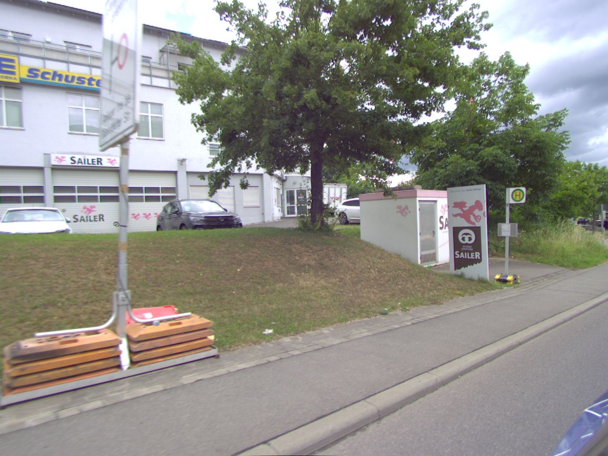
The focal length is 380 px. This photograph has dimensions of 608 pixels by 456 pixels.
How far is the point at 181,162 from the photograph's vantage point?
23.1 metres

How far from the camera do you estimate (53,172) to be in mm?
19697

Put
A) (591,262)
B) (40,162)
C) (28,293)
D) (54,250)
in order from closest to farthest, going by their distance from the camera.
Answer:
(28,293) < (54,250) < (591,262) < (40,162)

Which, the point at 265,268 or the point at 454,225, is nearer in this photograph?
the point at 265,268

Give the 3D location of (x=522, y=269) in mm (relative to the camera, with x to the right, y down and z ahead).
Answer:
(7199, 1323, 12663)

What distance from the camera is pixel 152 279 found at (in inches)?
228

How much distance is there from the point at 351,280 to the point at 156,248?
12.4 ft

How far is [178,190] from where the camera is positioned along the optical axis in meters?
23.1

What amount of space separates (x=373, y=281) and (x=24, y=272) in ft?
19.7

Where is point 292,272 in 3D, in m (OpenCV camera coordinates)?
(-0.23, 0.84, 7.36)

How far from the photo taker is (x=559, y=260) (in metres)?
14.7

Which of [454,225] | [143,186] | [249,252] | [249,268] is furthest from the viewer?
[143,186]

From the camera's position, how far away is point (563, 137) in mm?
18460

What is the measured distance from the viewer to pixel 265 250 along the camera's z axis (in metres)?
7.87

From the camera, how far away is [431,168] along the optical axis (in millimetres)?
18585

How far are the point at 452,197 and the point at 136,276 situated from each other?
819cm

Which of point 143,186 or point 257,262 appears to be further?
point 143,186

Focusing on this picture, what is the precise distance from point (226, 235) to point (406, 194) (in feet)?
24.4

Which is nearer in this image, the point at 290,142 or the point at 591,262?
the point at 290,142

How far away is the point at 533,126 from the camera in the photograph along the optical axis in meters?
17.2

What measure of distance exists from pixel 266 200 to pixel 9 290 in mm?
22086

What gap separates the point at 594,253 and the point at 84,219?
25.1 meters

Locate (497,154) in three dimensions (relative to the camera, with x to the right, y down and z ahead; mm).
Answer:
(8341, -3034, 16461)
